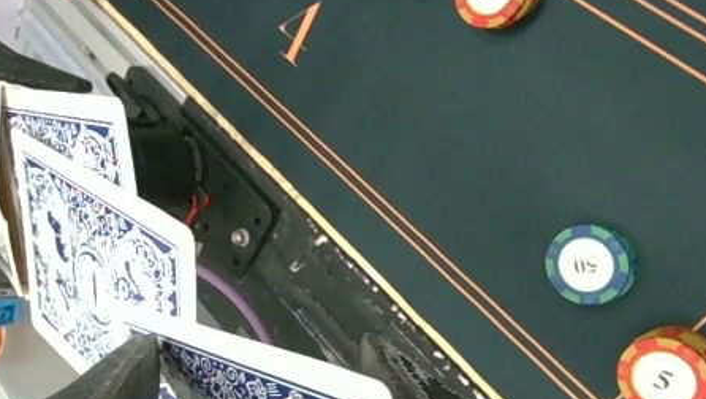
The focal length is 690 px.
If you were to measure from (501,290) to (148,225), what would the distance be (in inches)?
11.36

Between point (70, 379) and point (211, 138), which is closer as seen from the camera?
point (211, 138)

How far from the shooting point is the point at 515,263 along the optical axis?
387mm

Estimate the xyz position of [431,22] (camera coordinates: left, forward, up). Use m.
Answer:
(-0.042, 0.407, 0.098)

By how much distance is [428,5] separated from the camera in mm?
408

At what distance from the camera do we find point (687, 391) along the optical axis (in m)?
0.321

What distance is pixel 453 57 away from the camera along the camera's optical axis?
1.312ft

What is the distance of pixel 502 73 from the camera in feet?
1.259

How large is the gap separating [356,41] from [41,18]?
15.19 inches

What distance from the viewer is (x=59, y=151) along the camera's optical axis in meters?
0.164

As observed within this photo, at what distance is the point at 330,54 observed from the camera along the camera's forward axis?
453mm

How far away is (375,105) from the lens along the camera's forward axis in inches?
17.09

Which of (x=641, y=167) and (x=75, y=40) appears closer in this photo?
(x=641, y=167)

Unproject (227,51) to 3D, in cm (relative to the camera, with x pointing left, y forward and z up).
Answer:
(9.3, 50.9, 10.8)

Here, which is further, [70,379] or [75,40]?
[70,379]

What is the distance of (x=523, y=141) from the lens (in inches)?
14.96

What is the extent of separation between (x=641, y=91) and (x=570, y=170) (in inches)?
1.90

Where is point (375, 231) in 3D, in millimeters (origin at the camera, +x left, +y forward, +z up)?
(-13, 442, -21)

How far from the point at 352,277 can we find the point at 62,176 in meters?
0.307

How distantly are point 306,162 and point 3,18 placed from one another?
40.9 cm

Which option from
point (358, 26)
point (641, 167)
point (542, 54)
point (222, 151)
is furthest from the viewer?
point (222, 151)

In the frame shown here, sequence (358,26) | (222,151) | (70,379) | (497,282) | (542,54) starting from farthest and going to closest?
1. (70,379)
2. (222,151)
3. (358,26)
4. (497,282)
5. (542,54)
